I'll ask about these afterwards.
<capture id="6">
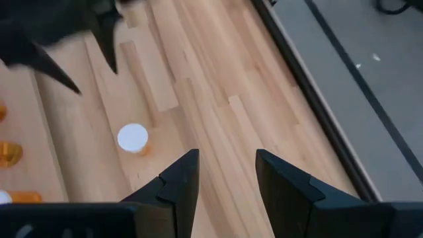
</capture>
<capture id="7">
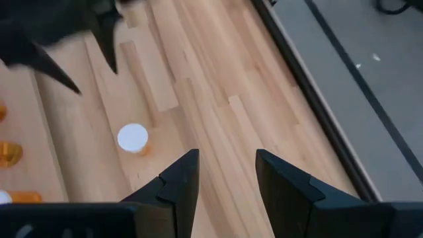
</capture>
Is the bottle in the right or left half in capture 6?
left
